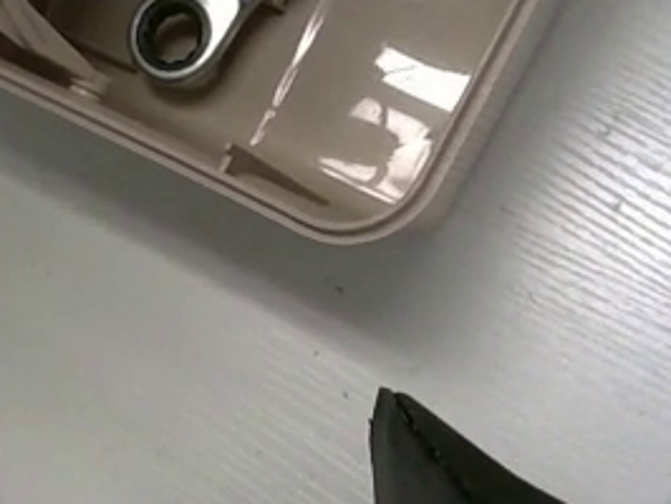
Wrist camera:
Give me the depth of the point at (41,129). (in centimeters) 36.8 centimetres
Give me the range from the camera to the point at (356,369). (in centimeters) 32.9 centimetres
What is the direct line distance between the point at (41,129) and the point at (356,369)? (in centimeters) 15.1 centimetres
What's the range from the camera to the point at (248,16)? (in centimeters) 34.9 centimetres
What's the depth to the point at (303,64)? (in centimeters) 34.3 centimetres
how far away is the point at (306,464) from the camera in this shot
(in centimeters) 32.9 centimetres
